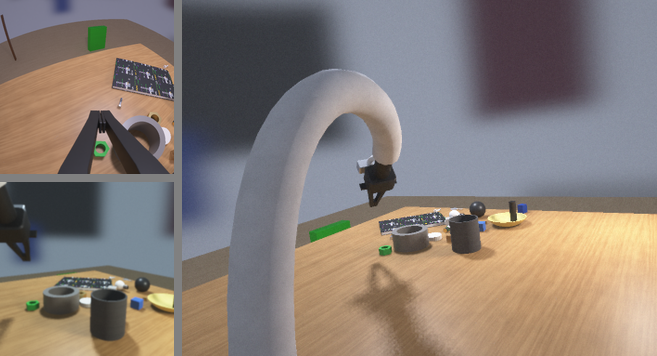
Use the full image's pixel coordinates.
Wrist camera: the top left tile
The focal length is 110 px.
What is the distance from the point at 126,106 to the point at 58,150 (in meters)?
0.21

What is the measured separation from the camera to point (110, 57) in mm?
445

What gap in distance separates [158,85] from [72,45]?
2.38m

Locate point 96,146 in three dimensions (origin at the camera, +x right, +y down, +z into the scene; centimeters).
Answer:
(2.1, 12.8, 21.1)

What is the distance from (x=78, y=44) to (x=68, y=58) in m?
0.61

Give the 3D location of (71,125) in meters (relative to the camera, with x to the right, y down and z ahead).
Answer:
(-0.038, 0.091, 0.245)

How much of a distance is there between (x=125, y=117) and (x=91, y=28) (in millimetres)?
1965

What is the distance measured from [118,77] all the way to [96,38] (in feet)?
6.36

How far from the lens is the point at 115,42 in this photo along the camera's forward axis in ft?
8.36

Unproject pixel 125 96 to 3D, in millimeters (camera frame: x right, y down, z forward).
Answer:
(113, 27, 305)

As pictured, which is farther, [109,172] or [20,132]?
[20,132]

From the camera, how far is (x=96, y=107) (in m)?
0.28

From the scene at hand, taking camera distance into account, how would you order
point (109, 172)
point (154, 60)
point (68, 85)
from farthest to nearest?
point (154, 60) > point (68, 85) > point (109, 172)

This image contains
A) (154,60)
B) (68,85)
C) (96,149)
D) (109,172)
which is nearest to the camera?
(109,172)

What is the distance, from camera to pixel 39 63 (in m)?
1.92

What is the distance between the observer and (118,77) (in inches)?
13.52

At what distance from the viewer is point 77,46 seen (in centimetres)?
235.7

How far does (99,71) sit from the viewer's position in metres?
0.38

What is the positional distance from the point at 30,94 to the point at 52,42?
263.6cm

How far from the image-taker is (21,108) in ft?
0.89

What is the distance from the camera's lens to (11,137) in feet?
0.69

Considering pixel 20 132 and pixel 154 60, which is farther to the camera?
pixel 154 60
